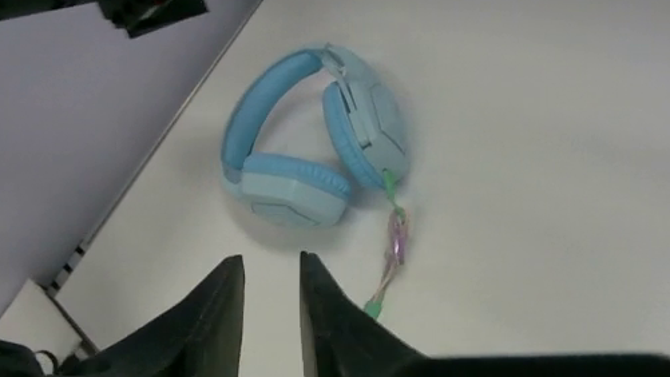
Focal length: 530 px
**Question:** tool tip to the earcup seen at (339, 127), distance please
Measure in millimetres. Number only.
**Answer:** 320

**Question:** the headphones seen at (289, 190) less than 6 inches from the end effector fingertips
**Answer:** no

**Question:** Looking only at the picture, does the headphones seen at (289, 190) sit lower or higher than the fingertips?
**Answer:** higher

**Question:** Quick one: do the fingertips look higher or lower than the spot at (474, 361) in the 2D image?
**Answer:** higher

